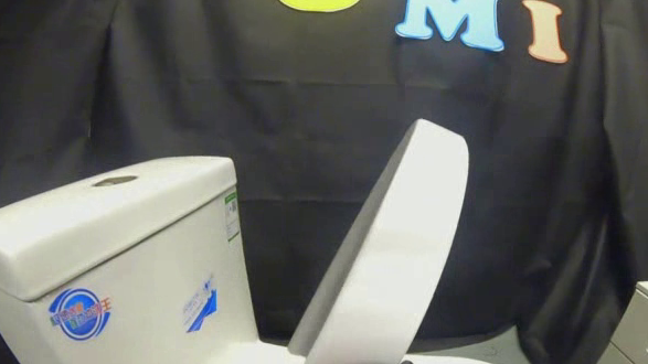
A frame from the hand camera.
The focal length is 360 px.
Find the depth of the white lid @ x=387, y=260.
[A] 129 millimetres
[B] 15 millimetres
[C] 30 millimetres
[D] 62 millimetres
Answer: A
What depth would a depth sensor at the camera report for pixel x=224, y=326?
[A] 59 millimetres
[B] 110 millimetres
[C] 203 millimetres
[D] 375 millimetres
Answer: D
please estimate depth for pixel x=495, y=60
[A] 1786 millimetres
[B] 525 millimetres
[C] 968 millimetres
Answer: C
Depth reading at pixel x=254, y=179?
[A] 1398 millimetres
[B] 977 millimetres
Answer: B
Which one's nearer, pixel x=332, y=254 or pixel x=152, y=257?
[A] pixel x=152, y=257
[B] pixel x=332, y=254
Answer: A
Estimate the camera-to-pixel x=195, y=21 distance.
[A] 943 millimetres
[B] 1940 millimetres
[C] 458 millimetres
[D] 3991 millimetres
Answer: A
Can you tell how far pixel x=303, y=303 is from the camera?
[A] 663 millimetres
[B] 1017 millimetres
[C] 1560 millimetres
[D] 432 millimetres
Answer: B
